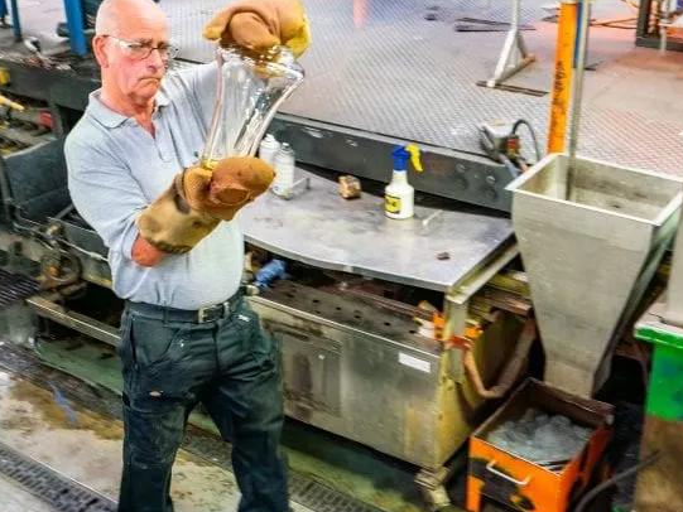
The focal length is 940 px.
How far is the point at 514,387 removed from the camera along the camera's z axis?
3.15 meters

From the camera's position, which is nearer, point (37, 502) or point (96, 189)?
point (96, 189)

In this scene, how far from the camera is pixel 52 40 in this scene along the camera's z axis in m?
4.21

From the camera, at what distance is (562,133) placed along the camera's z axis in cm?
268

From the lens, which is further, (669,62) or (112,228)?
(669,62)

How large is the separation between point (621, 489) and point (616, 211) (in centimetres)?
85

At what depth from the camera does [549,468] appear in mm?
2782

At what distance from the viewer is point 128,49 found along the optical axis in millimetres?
2138

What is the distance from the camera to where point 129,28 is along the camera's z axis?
83.8 inches

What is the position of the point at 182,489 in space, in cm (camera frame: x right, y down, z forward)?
(-52, 77, 307)

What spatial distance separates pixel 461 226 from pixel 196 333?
3.37 feet

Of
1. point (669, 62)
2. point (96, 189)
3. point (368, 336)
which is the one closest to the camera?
point (96, 189)

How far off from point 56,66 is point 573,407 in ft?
7.91

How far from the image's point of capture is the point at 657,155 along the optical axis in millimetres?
2883

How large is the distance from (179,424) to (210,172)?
0.90 meters

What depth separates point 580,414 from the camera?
9.81ft

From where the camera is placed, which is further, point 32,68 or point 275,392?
point 32,68

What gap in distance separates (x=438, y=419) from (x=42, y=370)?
5.78 ft

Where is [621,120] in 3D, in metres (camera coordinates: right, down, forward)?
(0.95, -0.46, 3.20)

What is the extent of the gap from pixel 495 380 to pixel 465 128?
847 millimetres

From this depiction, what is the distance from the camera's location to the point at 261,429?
2.52m

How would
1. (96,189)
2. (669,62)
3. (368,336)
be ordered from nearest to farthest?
(96,189) → (368,336) → (669,62)

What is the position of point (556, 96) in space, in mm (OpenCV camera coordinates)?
(608, -453, 2667)
